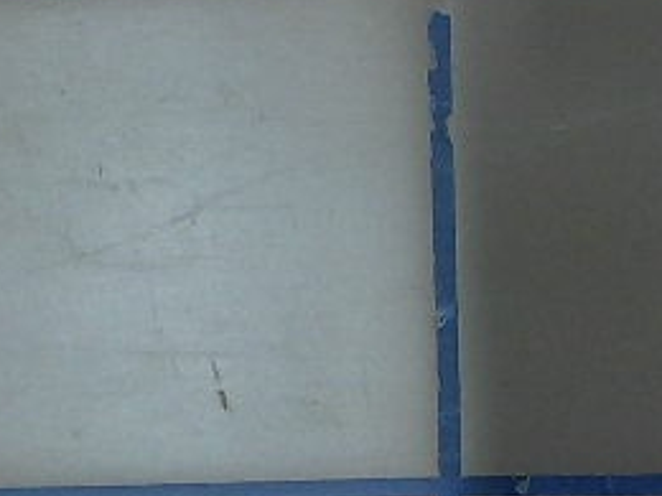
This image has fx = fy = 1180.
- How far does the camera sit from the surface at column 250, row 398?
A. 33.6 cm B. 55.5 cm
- B
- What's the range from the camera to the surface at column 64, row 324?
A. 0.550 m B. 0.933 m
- A
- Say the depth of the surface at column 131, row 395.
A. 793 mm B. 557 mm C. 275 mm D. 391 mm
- B
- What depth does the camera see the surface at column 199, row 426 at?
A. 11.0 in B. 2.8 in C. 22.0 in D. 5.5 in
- C
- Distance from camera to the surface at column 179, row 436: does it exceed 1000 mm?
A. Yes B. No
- B
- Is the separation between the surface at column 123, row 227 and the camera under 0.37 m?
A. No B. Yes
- A
